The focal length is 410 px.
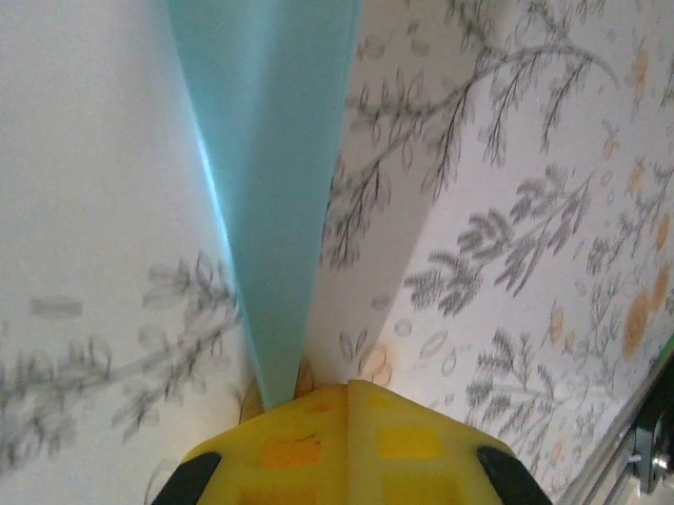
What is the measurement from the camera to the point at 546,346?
161 millimetres

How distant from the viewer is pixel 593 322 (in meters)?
0.190

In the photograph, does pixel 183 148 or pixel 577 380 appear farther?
pixel 577 380

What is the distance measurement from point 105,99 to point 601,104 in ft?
0.561

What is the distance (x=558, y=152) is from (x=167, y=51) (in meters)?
0.130

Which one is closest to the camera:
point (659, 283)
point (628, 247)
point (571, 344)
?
point (571, 344)

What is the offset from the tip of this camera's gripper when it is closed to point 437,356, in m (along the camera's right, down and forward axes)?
(0.026, -0.005, 0.023)

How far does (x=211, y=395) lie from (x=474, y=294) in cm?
8.1

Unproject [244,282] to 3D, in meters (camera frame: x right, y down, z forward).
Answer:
(-0.017, 0.005, 0.075)

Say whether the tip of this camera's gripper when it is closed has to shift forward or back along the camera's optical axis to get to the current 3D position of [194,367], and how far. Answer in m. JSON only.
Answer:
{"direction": "back", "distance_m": 0.022}

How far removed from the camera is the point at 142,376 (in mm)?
66

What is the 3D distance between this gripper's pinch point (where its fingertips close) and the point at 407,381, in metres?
0.023

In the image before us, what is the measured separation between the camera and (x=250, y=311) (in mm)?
77

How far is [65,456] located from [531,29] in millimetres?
148

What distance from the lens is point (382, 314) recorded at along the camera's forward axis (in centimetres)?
9.9

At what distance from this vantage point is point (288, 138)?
7.6 cm

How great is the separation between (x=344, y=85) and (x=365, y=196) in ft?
0.075

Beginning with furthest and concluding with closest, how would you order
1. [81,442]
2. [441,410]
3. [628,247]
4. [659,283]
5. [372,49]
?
[659,283] → [628,247] → [441,410] → [372,49] → [81,442]

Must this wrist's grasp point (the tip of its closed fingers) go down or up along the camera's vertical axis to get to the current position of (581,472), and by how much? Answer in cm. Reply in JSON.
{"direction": "down", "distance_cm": 8.3}

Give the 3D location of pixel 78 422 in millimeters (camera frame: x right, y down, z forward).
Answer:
(-40, 26, 61)

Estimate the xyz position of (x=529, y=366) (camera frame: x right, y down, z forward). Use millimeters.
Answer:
(72, 43, 155)

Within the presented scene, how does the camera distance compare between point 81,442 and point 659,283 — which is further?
point 659,283

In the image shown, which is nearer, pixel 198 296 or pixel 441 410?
pixel 198 296

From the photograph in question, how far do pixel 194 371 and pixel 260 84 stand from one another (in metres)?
0.051

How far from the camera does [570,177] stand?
0.493ft

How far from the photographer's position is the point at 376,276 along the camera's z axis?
0.096 meters

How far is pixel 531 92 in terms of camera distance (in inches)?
4.90
